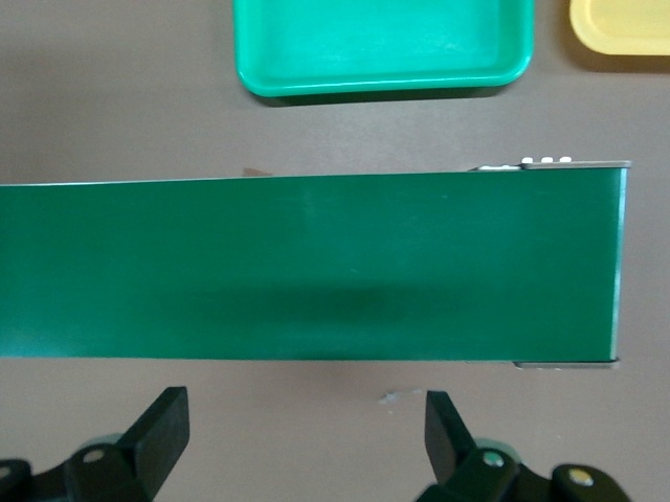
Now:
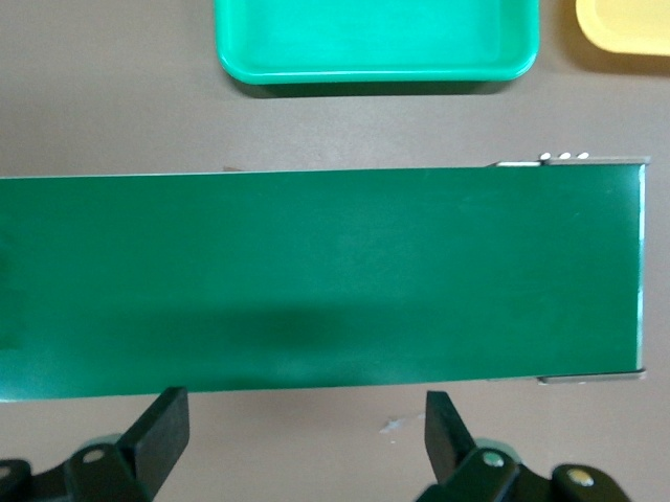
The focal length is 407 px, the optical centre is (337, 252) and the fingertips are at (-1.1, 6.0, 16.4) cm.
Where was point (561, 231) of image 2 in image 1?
[539, 230]
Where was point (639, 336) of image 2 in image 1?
[613, 329]
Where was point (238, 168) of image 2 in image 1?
[256, 170]
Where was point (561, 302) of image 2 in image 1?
[538, 295]
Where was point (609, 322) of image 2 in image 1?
[584, 315]
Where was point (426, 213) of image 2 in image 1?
[413, 213]
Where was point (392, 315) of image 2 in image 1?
[384, 300]
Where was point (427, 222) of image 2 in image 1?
[415, 220]
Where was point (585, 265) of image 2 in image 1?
[562, 262]
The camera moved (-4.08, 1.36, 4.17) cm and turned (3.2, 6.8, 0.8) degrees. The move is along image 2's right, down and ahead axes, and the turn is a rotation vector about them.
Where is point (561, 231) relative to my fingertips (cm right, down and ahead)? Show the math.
Match in image 1: (539, 230)
Lens distortion: small
Without the rotation = (539, 230) rotated by (-3.2, -6.8, -0.8) degrees = (481, 251)
Parallax in x = 481 - 561 = -80 px
Pixels from centre = 481 - 337 = 144 px
Depth = (focal length · move right - pixels from centre · move ahead) / parallax = (407 · (-4.08) - 144 · 4.17) / (-80) = (-1660.56 - 600.48) / (-80) = -2261.04 / (-80) = 28.3 cm
Right of the camera ≈ 15.8 cm
Down from the camera ≈ -1.5 cm
From the fingertips = (right, down, depth) - fingertips = (15.8, -1.5, 28.3) - (-1.1, 6.0, 16.4) = (16.9, -7.5, 11.9) cm
Between the fingers? no
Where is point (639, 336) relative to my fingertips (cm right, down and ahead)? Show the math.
Match in image 1: (613, 329)
Lens distortion: small
Without the rotation = (613, 329) rotated by (-3.2, -6.8, -0.8) degrees = (551, 343)
Parallax in x = 551 - 639 = -88 px
Pixels from centre = 551 - 337 = 214 px
Depth = (focal length · move right - pixels from centre · move ahead) / parallax = (407 · (-4.08) - 214 · 4.17) / (-88) = (-1660.56 - 892.38) / (-88) = -2552.94 / (-88) = 29.0 cm
Right of the camera ≈ 21.8 cm
Down from the camera ≈ 6.0 cm
From the fingertips = (right, down, depth) - fingertips = (21.8, 6.0, 29.0) - (-1.1, 6.0, 16.4) = (22.9, 0.0, 12.6) cm
Between the fingers? no
